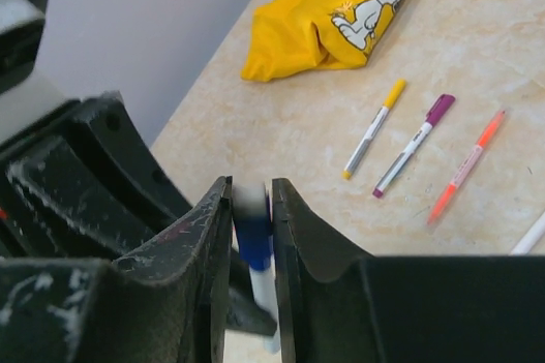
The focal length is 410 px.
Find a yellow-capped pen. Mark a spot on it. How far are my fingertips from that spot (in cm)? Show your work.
Where the fingertips would meet: pixel (254, 185), depth ~ 14.9 cm
Yellow-capped pen: pixel (401, 83), depth ~ 49.3 cm
Forward = object depth - fingertip depth = 49.3 - 14.9 = 34.4 cm
Right of the fingertips ~ 17.1 cm
Down from the fingertips ~ -7.8 cm
Straight-line distance = sqrt(forward**2 + right**2 + down**2) = sqrt(34.4**2 + 17.1**2 + (-7.8)**2) = 39.2 cm
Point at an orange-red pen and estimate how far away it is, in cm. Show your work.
Location: (493, 126)
Edge pixels: (428, 223), (503, 111)
Apparent size = sqrt((503 - 428)**2 + (223 - 111)**2) = 135 px
Physical size ~ 13.9 cm
Depth = focal length * physical size / apparent size = 410 * 13.9 / 135 = 42.2 cm
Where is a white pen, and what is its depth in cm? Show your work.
Location: (443, 103)
Edge pixels: (373, 195), (449, 95)
Apparent size = sqrt((449 - 373)**2 + (195 - 95)**2) = 126 px
Physical size ~ 13.9 cm
Depth = focal length * physical size / apparent size = 410 * 13.9 / 126 = 45.2 cm
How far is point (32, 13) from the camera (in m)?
0.139
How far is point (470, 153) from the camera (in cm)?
40.8
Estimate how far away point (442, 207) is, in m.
0.394
